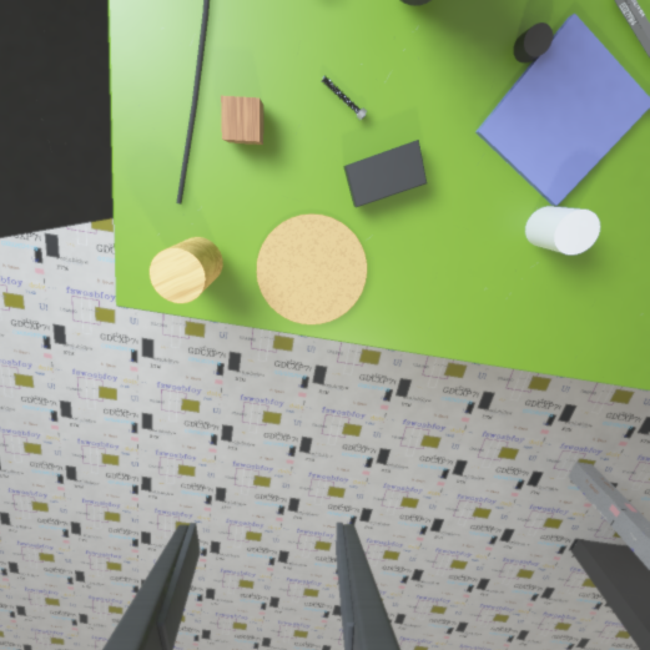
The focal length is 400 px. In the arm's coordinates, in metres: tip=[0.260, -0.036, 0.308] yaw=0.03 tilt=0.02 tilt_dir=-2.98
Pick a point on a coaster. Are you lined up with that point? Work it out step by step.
Coaster: at (311, 268)
Where the gripper would land: (299, 281)
Offset right in the picture ~ 0.011 m
Offset up in the picture ~ 0.013 m
Picture right, in the arm's axes = (cos(yaw), sin(yaw)) = (cos(0.03), sin(0.03)) = (1.000, 0.030)
Picture up, in the arm's axes = (-sin(yaw), cos(yaw)) = (-0.030, 1.000)
Move = offset right * picture right + offset up * picture up = 0.011 * (1.000, 0.030) + 0.013 * (-0.030, 1.000) = (0.011, 0.013) m
Target = tip + move = (0.260, -0.036) + (0.011, 0.013) = (0.271, -0.023) m
Length of the move = sqrt(0.011**2 + 0.013**2) = 0.017 m
Lined up (within 0.02 m)? 0.017 < 0.02, so yes
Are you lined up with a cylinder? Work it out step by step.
Cylinder: at (186, 270)
Where the gripper would land: (299, 281)
Offset right in the picture ~ -0.084 m
Offset up in the picture ~ 0.025 m
Picture right, in the arm's axes = (cos(yaw), sin(yaw)) = (cos(0.03), sin(0.03)) = (1.000, 0.030)
Picture up, in the arm's axes = (-sin(yaw), cos(yaw)) = (-0.030, 1.000)
Move = offset right * picture right + offset up * picture up = -0.084 * (1.000, 0.030) + 0.025 * (-0.030, 1.000) = (-0.085, 0.022) m
Target = tip + move = (0.260, -0.036) + (-0.085, 0.022) = (0.175, -0.014) m
Length of the move = sqrt((-0.085)**2 + 0.022**2) = 0.088 m
Lined up (within 0.02 m)? 0.088 >= 0.02, so no
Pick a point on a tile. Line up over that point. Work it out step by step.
Tile: at (564, 112)
Where the gripper would land: (299, 281)
Offset right in the picture ~ 0.209 m
Offset up in the picture ~ 0.133 m
Picture right, in the arm's axes = (cos(yaw), sin(yaw)) = (cos(0.03), sin(0.03)) = (1.000, 0.030)
Picture up, in the arm's axes = (-sin(yaw), cos(yaw)) = (-0.030, 1.000)
Move = offset right * picture right + offset up * picture up = 0.209 * (1.000, 0.030) + 0.133 * (-0.030, 1.000) = (0.205, 0.139) m
Target = tip + move = (0.260, -0.036) + (0.205, 0.139) = (0.465, 0.103) m
Length of the move = sqrt(0.205**2 + 0.139**2) = 0.248 m
Already lined up (within 0.02 m)? 0.248 >= 0.02, so no
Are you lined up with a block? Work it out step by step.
Block: at (386, 174)
Where the gripper would land: (299, 281)
Offset right in the picture ~ 0.072 m
Offset up in the picture ~ 0.091 m
Picture right, in the arm's axes = (cos(yaw), sin(yaw)) = (cos(0.03), sin(0.03)) = (1.000, 0.030)
Picture up, in the arm's axes = (-sin(yaw), cos(yaw)) = (-0.030, 1.000)
Move = offset right * picture right + offset up * picture up = 0.072 * (1.000, 0.030) + 0.091 * (-0.030, 1.000) = (0.069, 0.093) m
Target = tip + move = (0.260, -0.036) + (0.069, 0.093) = (0.329, 0.057) m
Length of the move = sqrt(0.069**2 + 0.093**2) = 0.116 m
Lined up (within 0.02 m)? 0.116 >= 0.02, so no
